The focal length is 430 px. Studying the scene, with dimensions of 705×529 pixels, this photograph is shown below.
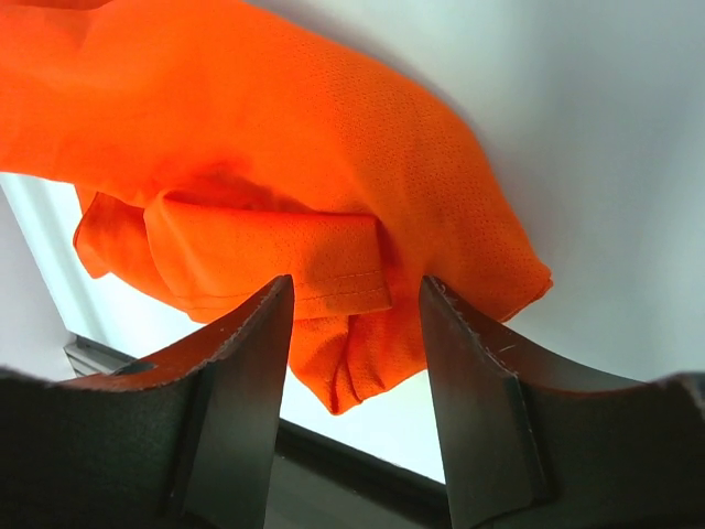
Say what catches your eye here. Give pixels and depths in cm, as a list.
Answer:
- orange t-shirt (275,165): 16.4 cm

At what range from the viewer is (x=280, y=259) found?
6.40 inches

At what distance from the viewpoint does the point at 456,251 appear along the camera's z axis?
131 mm

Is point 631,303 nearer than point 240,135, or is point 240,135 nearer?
point 631,303

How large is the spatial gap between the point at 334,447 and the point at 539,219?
171 millimetres

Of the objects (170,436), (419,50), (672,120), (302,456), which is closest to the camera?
(170,436)

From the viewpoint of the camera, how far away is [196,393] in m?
0.068

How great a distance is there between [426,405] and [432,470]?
0.035 m

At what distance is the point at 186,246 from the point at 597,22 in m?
0.164

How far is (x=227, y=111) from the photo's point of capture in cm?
16.9

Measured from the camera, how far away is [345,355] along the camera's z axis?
6.77 inches

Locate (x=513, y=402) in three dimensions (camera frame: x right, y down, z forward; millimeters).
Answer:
(23, 20, 62)

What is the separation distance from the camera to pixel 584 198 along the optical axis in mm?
110

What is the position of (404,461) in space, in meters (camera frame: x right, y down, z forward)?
(0.022, 0.090, 0.198)

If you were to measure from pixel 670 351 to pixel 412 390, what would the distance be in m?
0.095

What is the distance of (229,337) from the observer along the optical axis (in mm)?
95

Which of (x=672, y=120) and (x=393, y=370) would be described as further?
(x=393, y=370)

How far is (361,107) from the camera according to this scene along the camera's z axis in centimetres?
13.1
